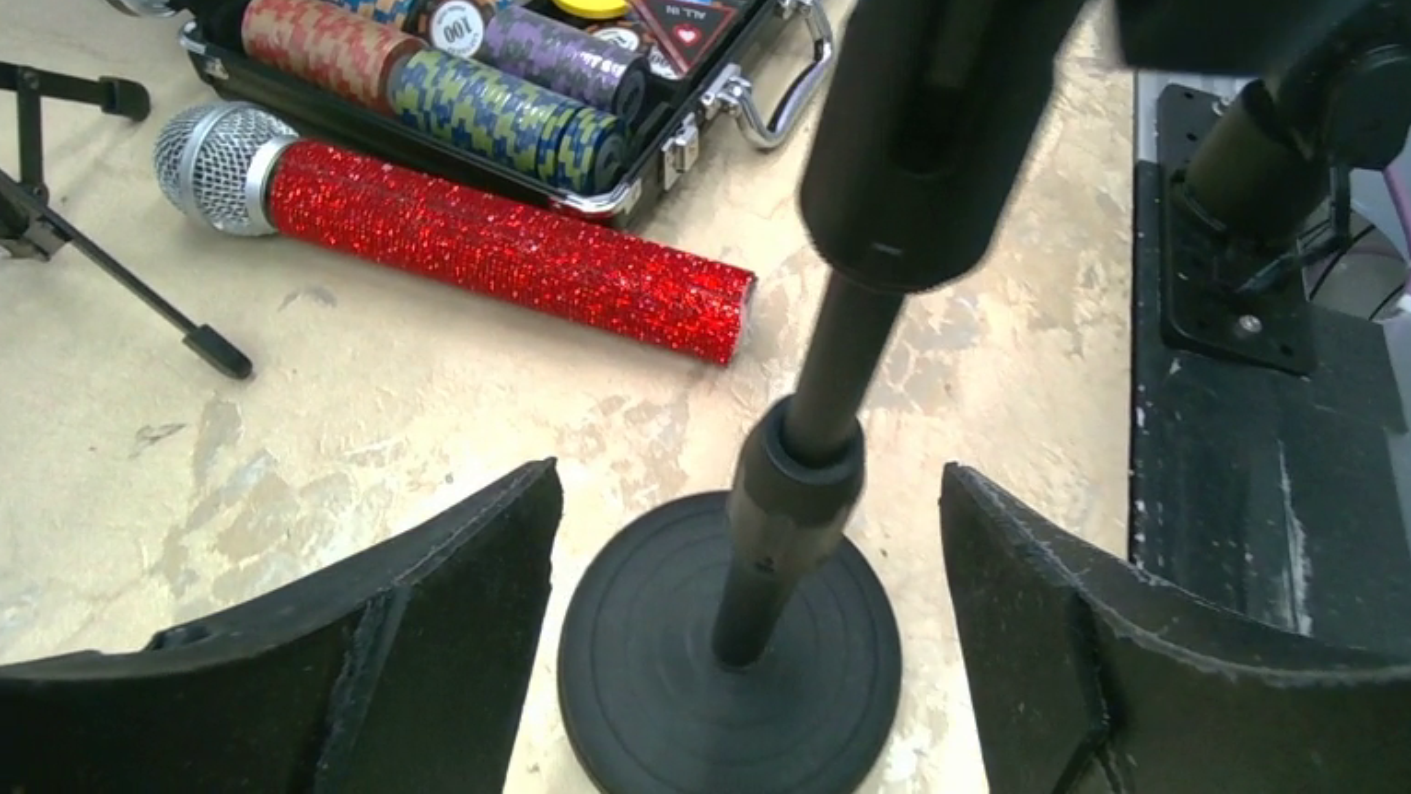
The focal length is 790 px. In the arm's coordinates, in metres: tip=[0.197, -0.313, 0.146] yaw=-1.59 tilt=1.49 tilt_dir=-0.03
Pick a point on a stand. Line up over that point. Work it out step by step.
Stand: at (120, 98)
Spot straight below the gripper: (748, 488)
Error right in the picture ≈ -0.265 m
Error up in the picture ≈ 0.218 m
Picture right, in the arm's axes = (cos(yaw), sin(yaw)) = (cos(-1.59), sin(-1.59)) = (-0.019, -1.000)
Picture up, in the arm's axes = (-sin(yaw), cos(yaw)) = (1.000, -0.019)
Move = error right × picture right + error up × picture up = -0.265 × (-0.019, -1.000) + 0.218 × (1.000, -0.019) = (0.223, 0.261) m
Target = tip + move = (0.197, -0.313) + (0.223, 0.261) = (0.420, -0.052) m
Distance to move = √(0.223² + 0.261²) = 0.343 m
Lined up before moving (within 0.02 m)? 0.343 ≥ 0.02, so no
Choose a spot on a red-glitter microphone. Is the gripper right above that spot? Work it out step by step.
Red-glitter microphone: at (255, 181)
Spot straight below the gripper: (748, 488)
Error right in the picture ≈ -0.181 m
Error up in the picture ≈ 0.157 m
Picture right, in the arm's axes = (cos(yaw), sin(yaw)) = (cos(-1.59), sin(-1.59)) = (-0.019, -1.000)
Picture up, in the arm's axes = (-sin(yaw), cos(yaw)) = (1.000, -0.019)
Move = error right × picture right + error up × picture up = -0.181 × (-0.019, -1.000) + 0.157 × (1.000, -0.019) = (0.160, 0.178) m
Target = tip + move = (0.197, -0.313) + (0.160, 0.178) = (0.357, -0.135) m
Distance to move = √(0.160² + 0.178²) = 0.239 m
Lined up (within 0.02 m)? 0.239 ≥ 0.02, so no
